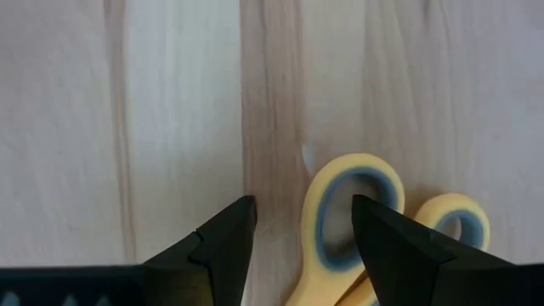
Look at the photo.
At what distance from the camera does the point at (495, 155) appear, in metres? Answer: 0.092 metres
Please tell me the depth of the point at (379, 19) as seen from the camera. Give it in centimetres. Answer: 8.4 centimetres
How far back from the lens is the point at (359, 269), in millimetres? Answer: 103 millimetres
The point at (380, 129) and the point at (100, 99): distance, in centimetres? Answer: 8.9 centimetres
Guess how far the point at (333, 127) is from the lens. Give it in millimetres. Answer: 87 millimetres
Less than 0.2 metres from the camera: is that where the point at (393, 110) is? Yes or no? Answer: yes
